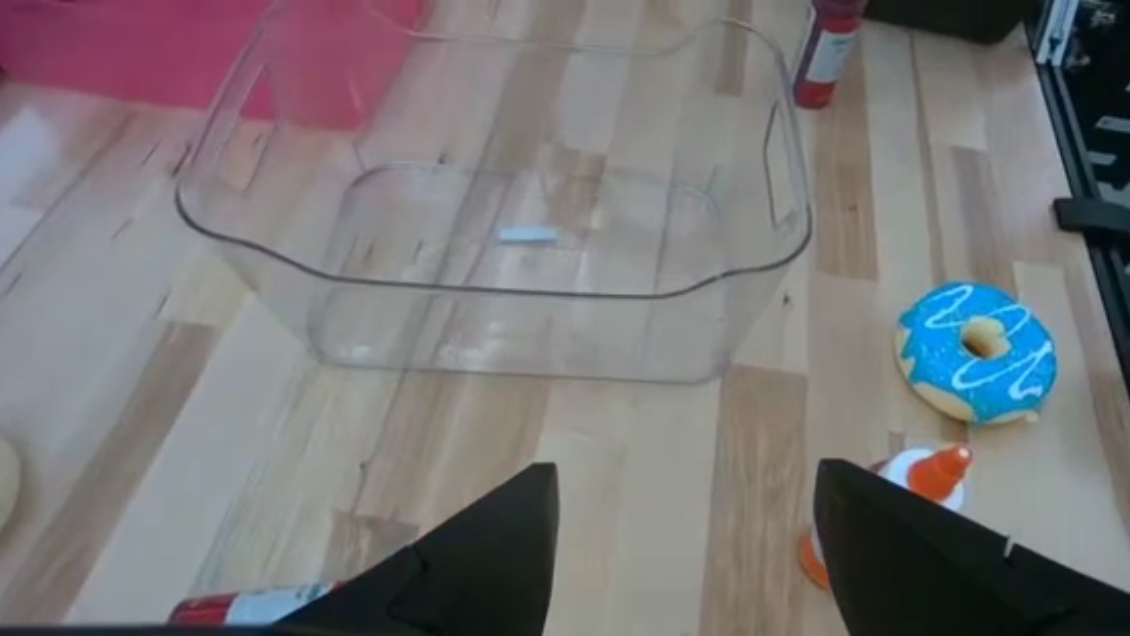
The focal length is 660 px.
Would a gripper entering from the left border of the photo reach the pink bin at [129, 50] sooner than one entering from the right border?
yes

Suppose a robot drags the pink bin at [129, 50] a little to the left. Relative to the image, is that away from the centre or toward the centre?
away from the centre

